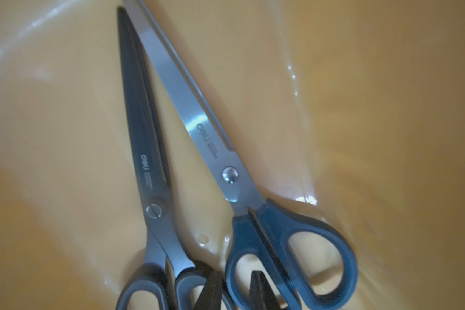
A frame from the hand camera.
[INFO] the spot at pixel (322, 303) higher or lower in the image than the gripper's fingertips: lower
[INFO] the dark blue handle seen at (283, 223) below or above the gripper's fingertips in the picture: above
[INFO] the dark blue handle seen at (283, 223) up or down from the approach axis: up
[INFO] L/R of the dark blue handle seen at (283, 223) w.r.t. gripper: right
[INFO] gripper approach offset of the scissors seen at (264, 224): 1.0 centimetres
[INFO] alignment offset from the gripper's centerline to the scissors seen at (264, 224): right: 1.3 centimetres; up: 2.3 centimetres
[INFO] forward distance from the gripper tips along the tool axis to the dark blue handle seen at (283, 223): 0.9 centimetres
